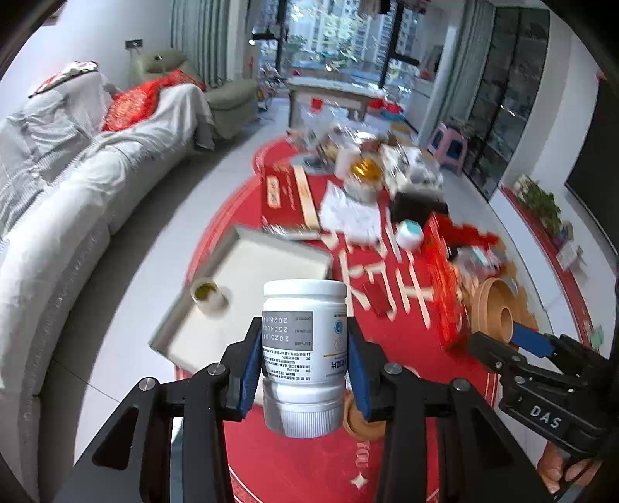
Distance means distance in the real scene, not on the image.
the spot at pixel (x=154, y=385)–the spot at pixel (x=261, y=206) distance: 19.3 inches
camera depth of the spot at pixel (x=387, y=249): 20.0 inches
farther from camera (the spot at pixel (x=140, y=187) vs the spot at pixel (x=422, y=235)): The spot at pixel (x=140, y=187)
